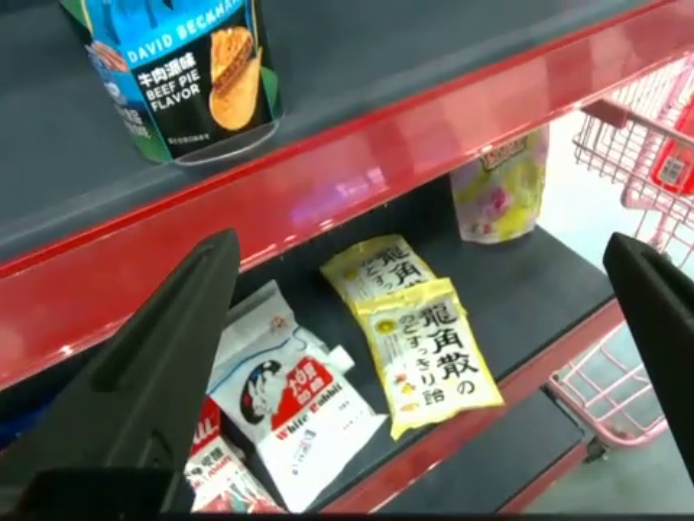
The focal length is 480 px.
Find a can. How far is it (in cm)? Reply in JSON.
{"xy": [180, 57], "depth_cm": 16.8}
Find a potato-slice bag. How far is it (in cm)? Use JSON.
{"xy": [437, 381], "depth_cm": 56.2}
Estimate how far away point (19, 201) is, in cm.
18.8
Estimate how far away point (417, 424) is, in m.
0.533
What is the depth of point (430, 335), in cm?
60.4
